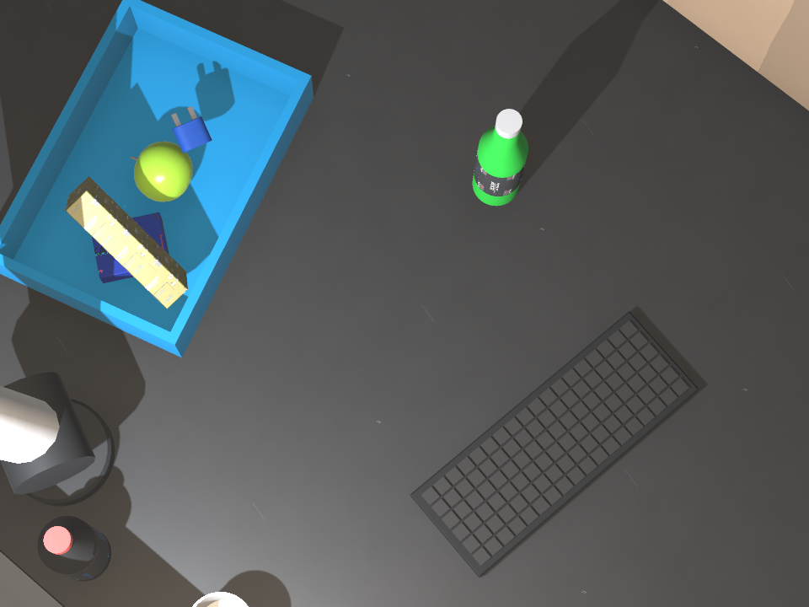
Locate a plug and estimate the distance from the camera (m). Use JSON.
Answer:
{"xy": [190, 131], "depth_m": 2.049}

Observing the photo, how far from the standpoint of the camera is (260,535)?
2.01m

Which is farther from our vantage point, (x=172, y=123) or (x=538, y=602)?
(x=172, y=123)

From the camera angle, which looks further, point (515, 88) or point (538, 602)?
point (515, 88)

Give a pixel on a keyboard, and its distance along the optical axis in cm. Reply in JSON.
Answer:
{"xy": [554, 443], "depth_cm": 203.2}

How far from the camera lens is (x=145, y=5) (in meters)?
2.10

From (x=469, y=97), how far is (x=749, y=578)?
701mm

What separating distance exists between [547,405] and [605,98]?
16.40 inches

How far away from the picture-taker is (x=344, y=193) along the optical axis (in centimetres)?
211.9

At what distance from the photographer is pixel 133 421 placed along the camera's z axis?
2046 millimetres

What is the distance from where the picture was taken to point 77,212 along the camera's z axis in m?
1.94

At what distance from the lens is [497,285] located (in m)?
2.09

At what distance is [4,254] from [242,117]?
348mm

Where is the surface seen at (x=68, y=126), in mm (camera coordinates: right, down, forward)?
(-419, -220, 2073)

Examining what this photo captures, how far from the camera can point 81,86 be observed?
6.790 ft

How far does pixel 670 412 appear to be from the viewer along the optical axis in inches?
80.46

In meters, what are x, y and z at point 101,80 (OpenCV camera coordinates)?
(-0.386, -0.284, 2.117)

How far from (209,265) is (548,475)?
0.48m
